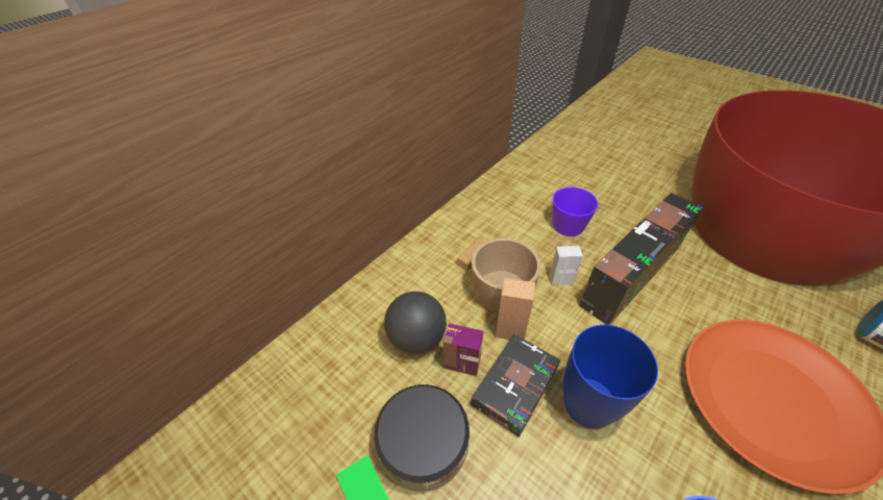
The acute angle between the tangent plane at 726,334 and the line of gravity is 61 degrees.
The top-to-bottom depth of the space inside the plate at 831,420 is 15 mm.
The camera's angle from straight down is 43 degrees.
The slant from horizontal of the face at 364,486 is 0 degrees.
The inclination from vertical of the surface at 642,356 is 1 degree.
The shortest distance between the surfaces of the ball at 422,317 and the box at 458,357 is 5 mm.
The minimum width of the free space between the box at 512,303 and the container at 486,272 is 5 mm.
